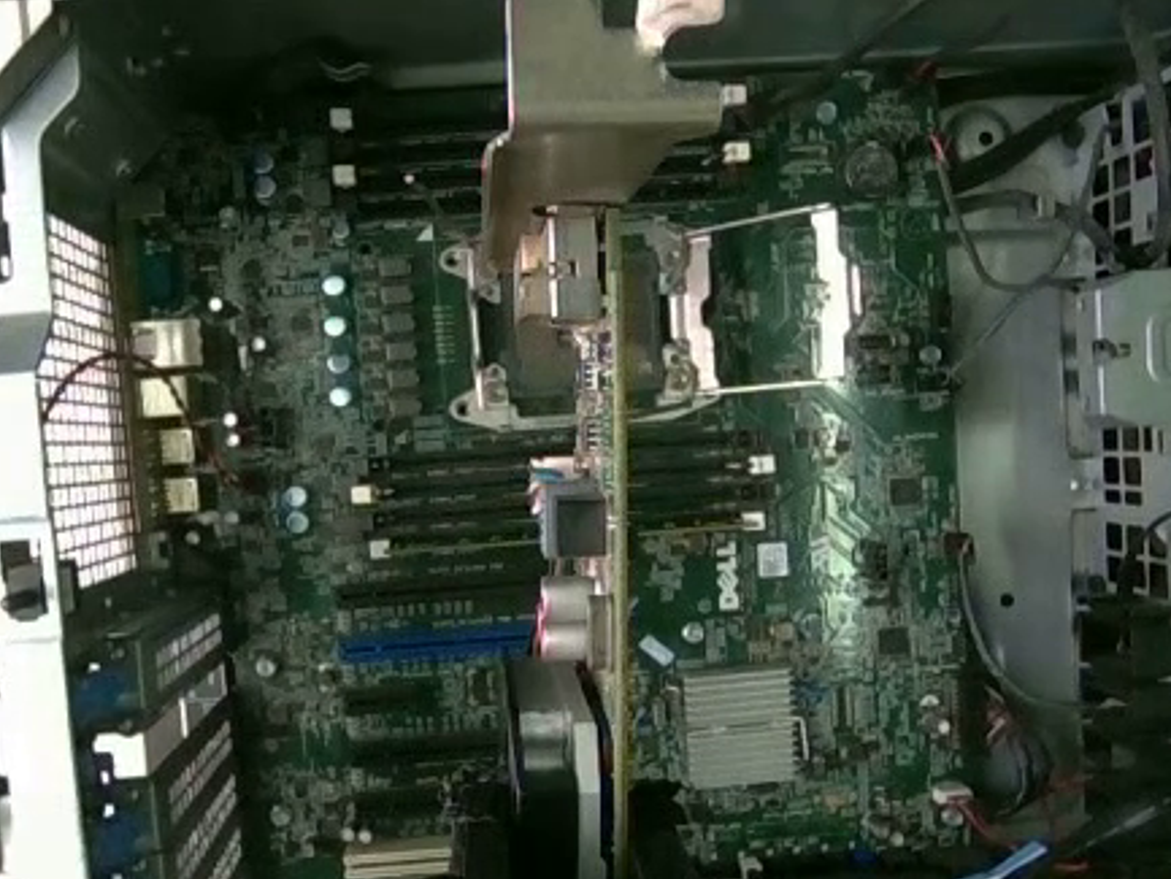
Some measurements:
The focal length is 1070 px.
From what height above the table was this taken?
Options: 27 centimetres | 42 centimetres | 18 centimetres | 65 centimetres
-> 42 centimetres
